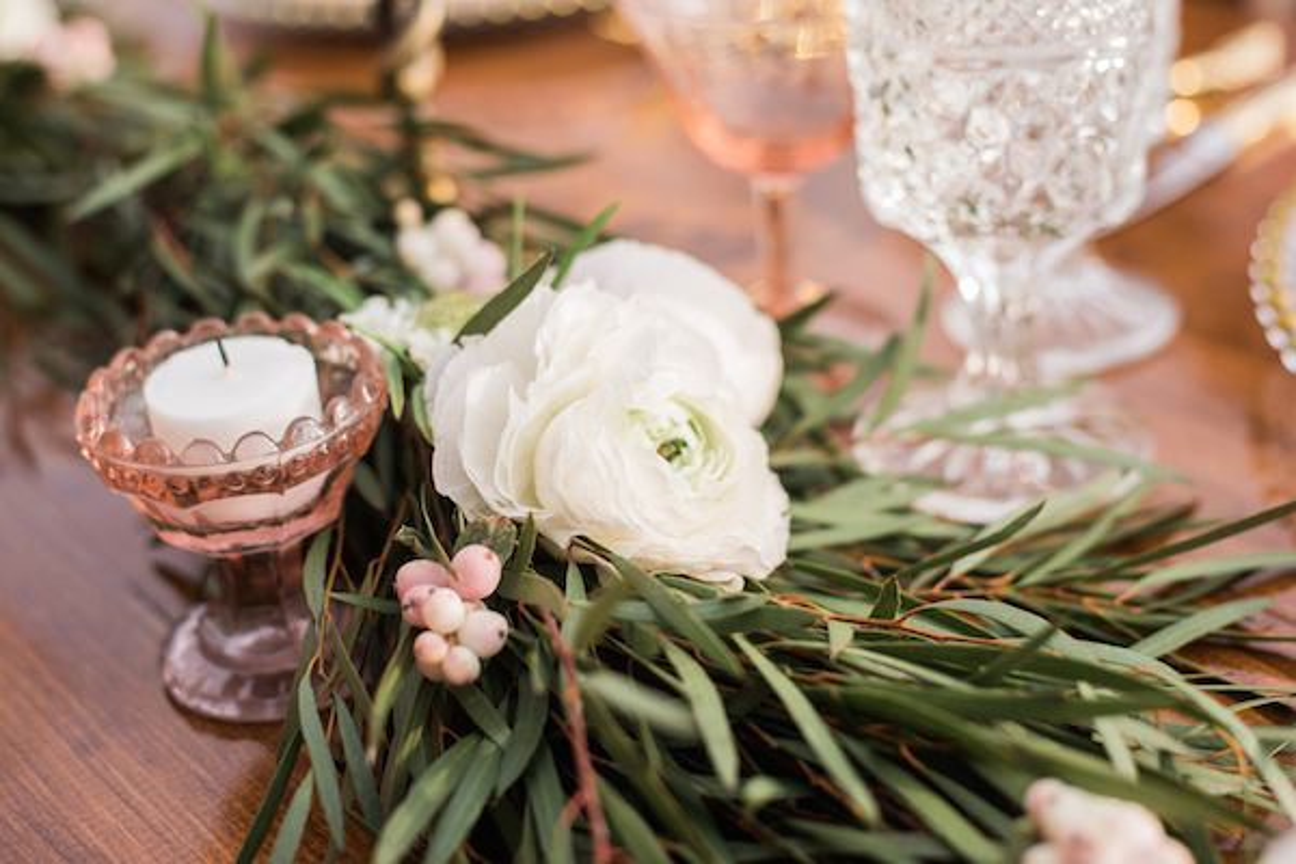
What is the Euclidean distance between the glass foot at (994, 465) and the white votive candle at (236, 409), in millimetres? Just the number.
198
What's the distance between the pink glass candle holder at (236, 504) and the white ranunculus flower at (608, 435), in millimetres? Just the number.
82
In the actual world, the point at (744, 76) is how far from the scalloped glass rim at (262, 446), in millimetres? Just the number.
225
Between the point at (1191, 197) and the point at (262, 610), what's the distance, in millimetres? Just the number.
339
Is distance camera to the scalloped glass rim at (262, 446) smaller than 200 mm? Return a boolean.
False
Where along the depth axis is the point at (262, 610), counting from the camera, in millimetres? Just the number.
531
Is the camera more than 1000 mm away from the point at (1191, 197)? Return a boolean.
False
